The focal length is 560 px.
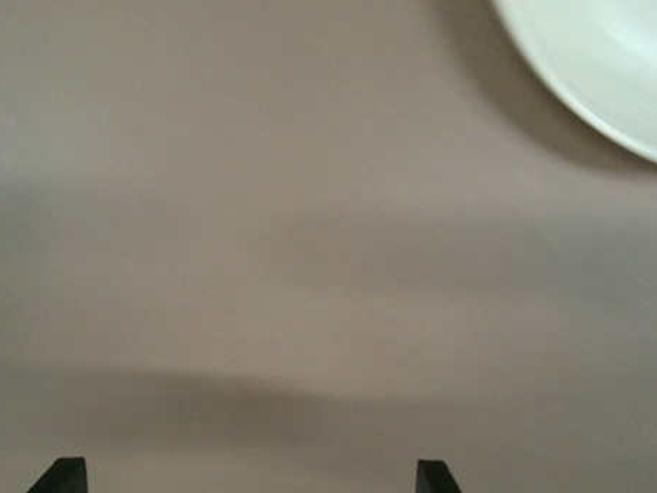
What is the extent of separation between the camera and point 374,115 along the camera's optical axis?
0.721 feet

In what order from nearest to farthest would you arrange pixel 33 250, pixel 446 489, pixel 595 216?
1. pixel 446 489
2. pixel 33 250
3. pixel 595 216

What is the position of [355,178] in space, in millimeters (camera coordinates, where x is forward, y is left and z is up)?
(221, -10, 26)

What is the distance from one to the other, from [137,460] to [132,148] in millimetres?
127

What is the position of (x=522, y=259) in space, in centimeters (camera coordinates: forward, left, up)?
(23.0, -7.8, -0.6)

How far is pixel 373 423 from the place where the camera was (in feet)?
0.75

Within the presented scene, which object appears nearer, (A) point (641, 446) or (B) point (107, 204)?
(B) point (107, 204)

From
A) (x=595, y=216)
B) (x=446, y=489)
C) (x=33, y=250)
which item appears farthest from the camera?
(x=595, y=216)

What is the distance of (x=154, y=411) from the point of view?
22.0cm

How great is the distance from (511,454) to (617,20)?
0.573 feet

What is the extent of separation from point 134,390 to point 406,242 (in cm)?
12.5

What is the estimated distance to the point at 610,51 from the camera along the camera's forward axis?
0.22 metres

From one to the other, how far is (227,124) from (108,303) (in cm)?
8.5

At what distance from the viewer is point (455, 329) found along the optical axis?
0.754 feet

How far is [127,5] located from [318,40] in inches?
2.86

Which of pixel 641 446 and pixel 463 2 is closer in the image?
pixel 463 2

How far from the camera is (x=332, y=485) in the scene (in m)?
0.23

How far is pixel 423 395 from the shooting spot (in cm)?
23.1

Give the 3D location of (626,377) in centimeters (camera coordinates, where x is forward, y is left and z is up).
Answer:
(23.9, -12.5, -5.5)

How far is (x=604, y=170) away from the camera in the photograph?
0.757 feet

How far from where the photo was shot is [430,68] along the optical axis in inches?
8.69

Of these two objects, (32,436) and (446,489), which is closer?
(446,489)

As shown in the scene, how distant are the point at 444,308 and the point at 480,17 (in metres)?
0.11
